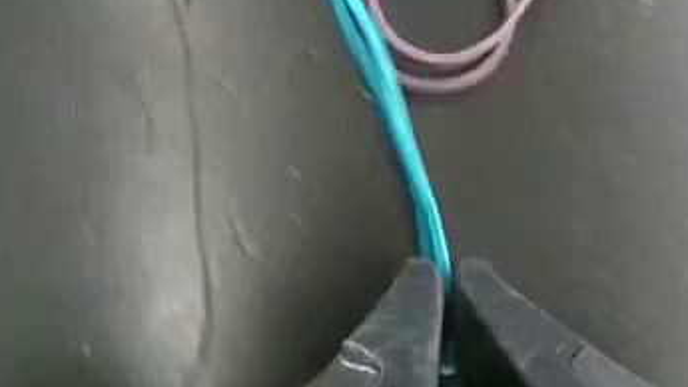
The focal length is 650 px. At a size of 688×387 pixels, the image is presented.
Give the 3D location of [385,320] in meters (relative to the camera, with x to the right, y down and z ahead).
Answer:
(0.005, 0.016, 0.080)

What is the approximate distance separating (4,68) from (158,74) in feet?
0.09

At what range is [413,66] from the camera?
0.410 ft

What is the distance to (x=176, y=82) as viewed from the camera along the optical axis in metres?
0.12

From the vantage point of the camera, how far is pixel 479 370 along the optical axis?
0.08 meters

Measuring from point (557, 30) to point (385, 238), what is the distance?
2.15 inches

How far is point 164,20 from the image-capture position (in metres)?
0.12

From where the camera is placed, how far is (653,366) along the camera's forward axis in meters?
0.12

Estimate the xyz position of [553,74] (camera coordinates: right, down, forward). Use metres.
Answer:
(0.042, -0.024, 0.126)

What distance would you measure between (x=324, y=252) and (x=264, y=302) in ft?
0.04

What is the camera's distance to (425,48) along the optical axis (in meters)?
0.13

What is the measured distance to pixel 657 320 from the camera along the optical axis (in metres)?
0.12

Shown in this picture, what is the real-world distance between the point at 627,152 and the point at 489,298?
5.6cm

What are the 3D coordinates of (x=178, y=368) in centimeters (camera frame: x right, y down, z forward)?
(-2.8, 3.0, 11.5)

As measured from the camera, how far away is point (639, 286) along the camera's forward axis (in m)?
0.12

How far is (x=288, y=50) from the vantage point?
0.12 m

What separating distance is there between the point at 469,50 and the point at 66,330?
0.292ft
